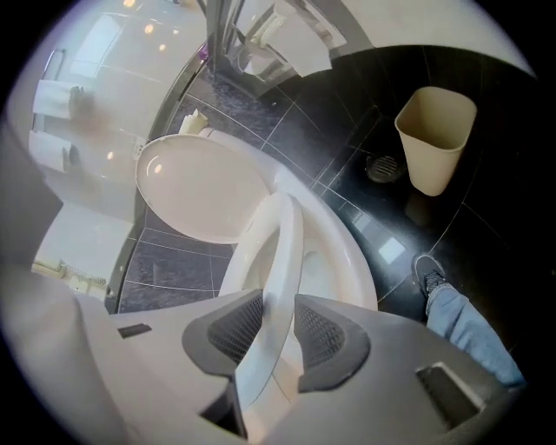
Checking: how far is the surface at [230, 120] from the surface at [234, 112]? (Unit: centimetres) 3.8
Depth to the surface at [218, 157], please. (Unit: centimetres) 33.6
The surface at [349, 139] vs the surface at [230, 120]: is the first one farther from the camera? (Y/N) Y
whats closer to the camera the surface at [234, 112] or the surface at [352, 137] surface at [234, 112]
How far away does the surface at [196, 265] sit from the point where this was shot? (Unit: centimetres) 63.0
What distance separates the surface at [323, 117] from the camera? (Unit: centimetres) 55.7
